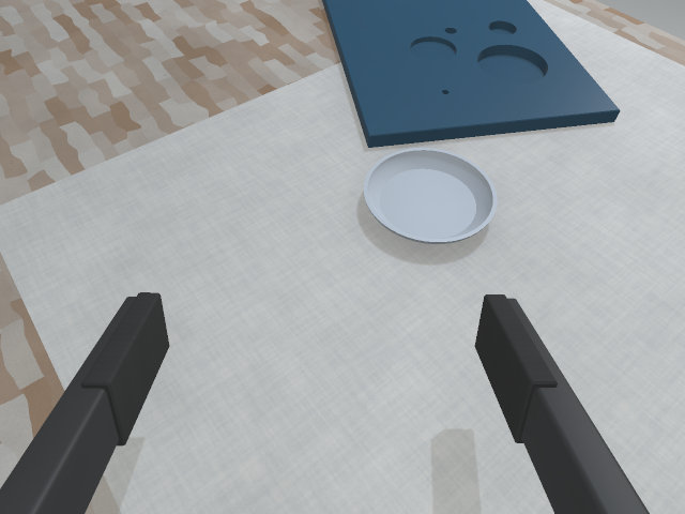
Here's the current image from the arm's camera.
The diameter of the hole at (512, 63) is 4.4 centimeters.
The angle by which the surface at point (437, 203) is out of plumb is 90°.
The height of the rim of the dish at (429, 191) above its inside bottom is 0.7 centimeters.
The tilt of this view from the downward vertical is 38°.
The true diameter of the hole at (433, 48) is 3.0 centimeters.
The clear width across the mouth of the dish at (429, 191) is 6.0 centimeters.
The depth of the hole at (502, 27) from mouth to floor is 0.6 centimeters.
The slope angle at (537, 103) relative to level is 0°.
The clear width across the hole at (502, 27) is 1.9 centimeters.
